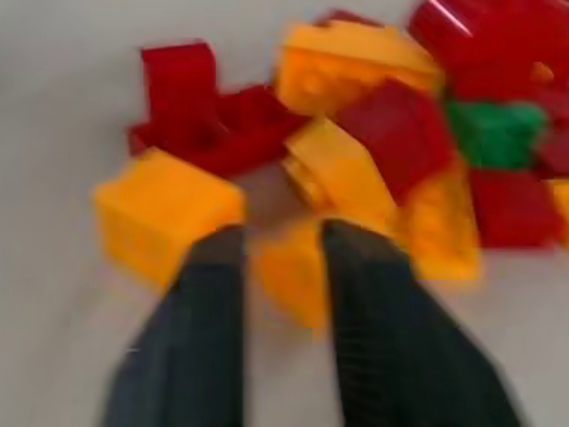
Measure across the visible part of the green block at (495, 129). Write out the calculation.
Actual span ≈ 2.6 cm
Edge pixels: (494, 168), (496, 103)
Span in pixels = √((496 − 494)² + (168 − 103)²) = 65 px
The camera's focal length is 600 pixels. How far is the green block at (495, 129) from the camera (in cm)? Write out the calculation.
Depth = focal length × actual span / span in pixels = 600 × 2.6 / 65 = 24.0 cm
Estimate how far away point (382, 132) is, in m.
0.199
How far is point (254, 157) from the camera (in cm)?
23.3
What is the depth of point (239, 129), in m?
0.236
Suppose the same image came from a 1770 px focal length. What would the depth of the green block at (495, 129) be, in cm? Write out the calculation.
Depth = focal length × actual span / span in pixels = 1770 × 2.6 / 65 = 70.8 cm
